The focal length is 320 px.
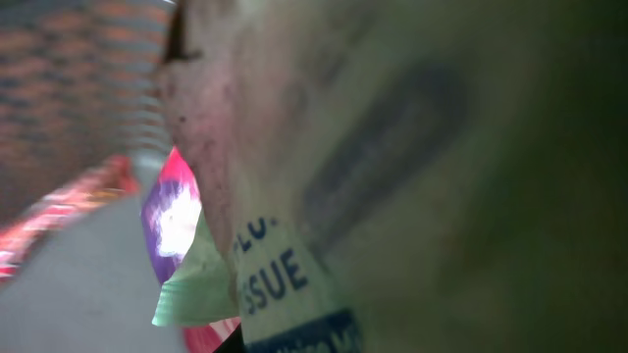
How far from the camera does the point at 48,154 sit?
0.298 m

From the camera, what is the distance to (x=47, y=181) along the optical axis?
12.54 inches

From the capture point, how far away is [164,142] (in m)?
0.402

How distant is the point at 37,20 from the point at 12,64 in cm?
3.6

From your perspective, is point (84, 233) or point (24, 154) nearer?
point (24, 154)

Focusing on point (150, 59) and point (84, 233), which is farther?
point (84, 233)

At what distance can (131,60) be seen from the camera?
0.300 m

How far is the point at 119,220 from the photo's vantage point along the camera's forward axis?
1.224 ft

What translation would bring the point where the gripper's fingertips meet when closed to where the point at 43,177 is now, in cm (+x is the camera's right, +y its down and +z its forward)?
(-26.8, -3.3, 21.5)

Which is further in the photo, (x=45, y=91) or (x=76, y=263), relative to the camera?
(x=76, y=263)

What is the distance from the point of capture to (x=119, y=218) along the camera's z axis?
37.4 cm

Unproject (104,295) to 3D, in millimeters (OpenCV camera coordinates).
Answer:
(-226, 126, 336)

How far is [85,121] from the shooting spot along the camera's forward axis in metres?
0.313

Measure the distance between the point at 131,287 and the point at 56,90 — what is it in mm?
213

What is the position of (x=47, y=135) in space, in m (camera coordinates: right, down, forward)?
(-0.242, -0.037, 0.284)

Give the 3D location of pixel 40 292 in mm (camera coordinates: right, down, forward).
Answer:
(-275, 115, 314)

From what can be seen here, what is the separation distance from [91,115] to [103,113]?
0.013 m

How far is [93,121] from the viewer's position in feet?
1.057

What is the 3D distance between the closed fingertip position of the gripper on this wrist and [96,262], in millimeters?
352

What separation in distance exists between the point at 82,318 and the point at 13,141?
0.602 ft

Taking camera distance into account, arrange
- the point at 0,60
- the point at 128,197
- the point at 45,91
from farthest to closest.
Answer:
the point at 128,197 > the point at 45,91 > the point at 0,60

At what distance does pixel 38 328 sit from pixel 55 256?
0.226 ft

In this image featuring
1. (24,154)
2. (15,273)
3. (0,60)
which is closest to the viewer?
(0,60)

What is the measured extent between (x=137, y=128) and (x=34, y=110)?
0.406 ft

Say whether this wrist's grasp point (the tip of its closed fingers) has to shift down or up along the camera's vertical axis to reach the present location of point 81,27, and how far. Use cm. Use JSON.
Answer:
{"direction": "up", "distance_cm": 14.9}

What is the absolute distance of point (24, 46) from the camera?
0.714ft
